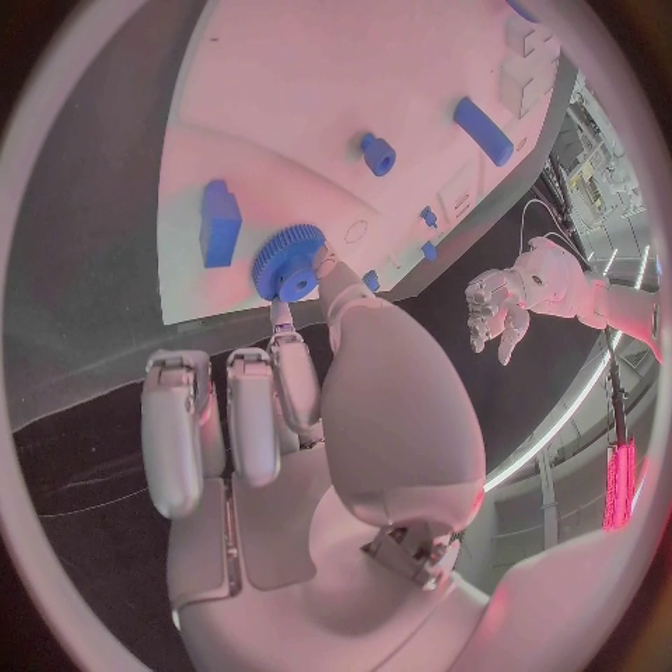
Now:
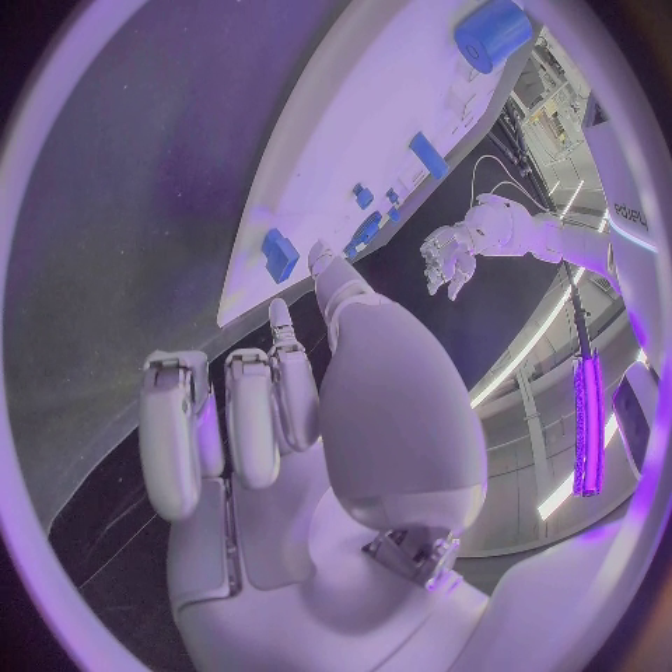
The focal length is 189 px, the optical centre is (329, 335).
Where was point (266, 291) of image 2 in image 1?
[239, 299]
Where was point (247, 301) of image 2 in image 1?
[205, 303]
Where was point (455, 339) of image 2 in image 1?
[480, 414]
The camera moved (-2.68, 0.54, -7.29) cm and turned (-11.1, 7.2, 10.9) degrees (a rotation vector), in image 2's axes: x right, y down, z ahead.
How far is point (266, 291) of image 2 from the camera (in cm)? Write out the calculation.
Same point in image 1: (239, 299)
Lens distortion: too large to triangulate
Depth ~ 19.9 cm
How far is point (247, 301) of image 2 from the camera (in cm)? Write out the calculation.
Same point in image 1: (205, 303)
Lens distortion: too large to triangulate
Depth ~ 17.6 cm
